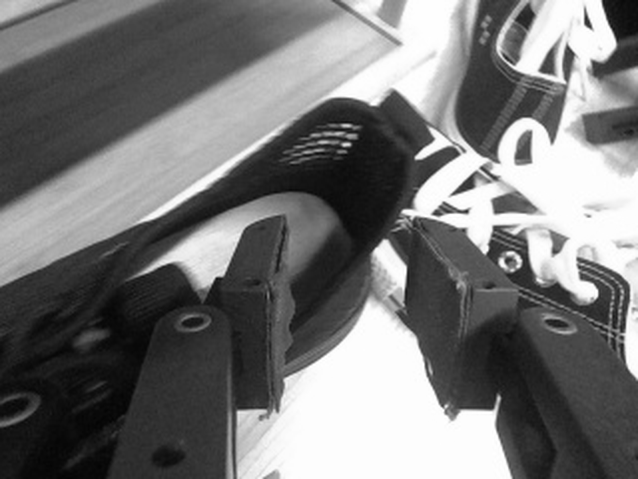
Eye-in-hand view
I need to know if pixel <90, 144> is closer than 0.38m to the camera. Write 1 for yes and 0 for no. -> 1
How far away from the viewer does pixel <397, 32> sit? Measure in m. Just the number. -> 0.342
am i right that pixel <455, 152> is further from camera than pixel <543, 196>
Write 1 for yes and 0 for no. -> 1
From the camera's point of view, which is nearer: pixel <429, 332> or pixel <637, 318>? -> pixel <429, 332>
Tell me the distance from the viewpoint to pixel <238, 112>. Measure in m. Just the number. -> 0.282
